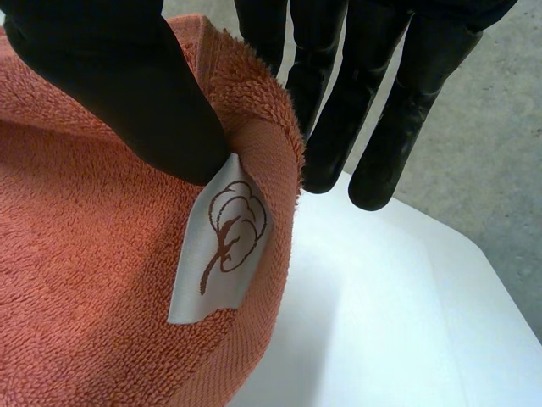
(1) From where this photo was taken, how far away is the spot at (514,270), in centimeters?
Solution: 62.3 centimeters
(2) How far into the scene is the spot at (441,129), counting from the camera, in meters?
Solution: 0.588 meters
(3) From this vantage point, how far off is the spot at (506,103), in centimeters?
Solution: 54.4 centimeters
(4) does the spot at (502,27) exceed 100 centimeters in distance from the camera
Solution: Nope
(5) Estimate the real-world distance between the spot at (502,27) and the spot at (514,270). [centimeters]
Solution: 42.8 centimeters
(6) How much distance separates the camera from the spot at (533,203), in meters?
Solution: 0.579 meters
